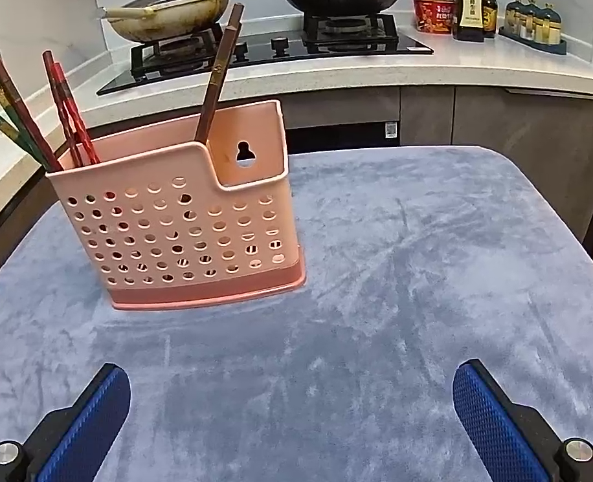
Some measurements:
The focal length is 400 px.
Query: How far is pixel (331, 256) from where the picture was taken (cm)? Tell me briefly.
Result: Roughly 36.5 cm.
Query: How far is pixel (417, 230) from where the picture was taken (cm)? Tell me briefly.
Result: Roughly 38.2 cm.
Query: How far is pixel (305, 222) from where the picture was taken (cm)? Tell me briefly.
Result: Roughly 41.3 cm.
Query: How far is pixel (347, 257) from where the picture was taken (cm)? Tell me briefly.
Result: Roughly 36.1 cm.
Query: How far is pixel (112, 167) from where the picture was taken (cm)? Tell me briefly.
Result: Roughly 25.6 cm.
